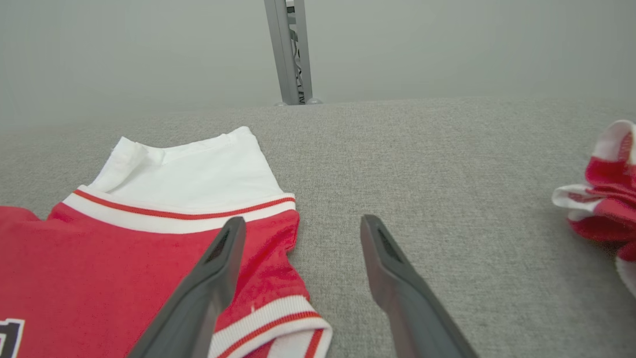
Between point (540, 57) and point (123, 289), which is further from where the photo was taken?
point (540, 57)

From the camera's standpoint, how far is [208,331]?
68 mm

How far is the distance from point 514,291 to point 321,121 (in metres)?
0.20

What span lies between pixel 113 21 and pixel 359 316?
2.224 ft

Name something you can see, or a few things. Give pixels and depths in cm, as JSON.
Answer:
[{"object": "metal post", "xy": [287, 37], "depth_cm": 54.5}]

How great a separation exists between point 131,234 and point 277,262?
98 millimetres

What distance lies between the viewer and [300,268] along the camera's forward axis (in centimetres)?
14.7

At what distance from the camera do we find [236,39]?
1.786ft

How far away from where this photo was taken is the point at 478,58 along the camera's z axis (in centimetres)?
52.6

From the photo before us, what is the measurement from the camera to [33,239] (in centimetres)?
15.9

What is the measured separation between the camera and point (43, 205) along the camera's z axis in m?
0.21

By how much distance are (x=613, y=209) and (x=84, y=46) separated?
0.79m

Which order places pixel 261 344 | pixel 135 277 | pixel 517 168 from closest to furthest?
pixel 261 344 < pixel 135 277 < pixel 517 168

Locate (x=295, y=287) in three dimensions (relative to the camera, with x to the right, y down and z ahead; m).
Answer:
(-0.011, 0.050, 0.131)

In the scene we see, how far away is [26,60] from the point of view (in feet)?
1.87

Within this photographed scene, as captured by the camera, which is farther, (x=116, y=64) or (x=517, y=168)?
(x=116, y=64)

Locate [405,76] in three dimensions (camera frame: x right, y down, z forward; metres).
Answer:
(0.163, -0.193, 0.564)

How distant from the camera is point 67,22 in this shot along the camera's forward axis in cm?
52.9
